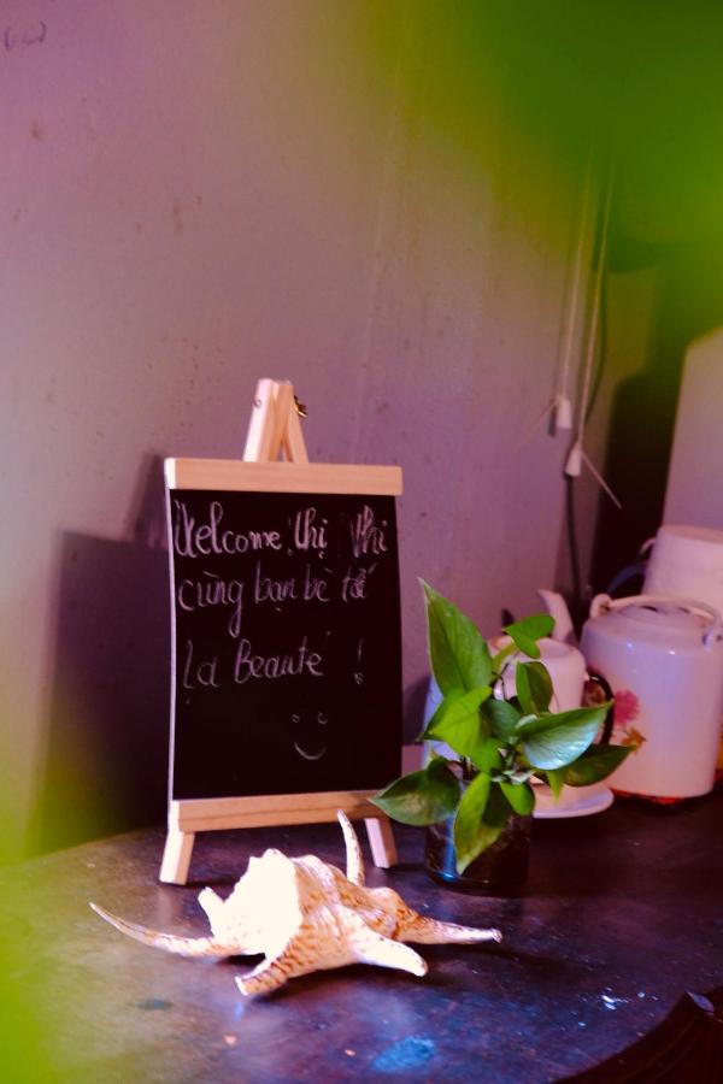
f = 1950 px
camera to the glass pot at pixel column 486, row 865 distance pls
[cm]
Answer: Close to 119 cm.
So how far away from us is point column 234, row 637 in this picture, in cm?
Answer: I'd say 117 cm.
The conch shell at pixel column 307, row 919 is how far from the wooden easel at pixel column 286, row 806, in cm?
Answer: My estimate is 14 cm.
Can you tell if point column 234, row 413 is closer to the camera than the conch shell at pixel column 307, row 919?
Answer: no
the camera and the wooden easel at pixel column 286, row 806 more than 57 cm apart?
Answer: yes
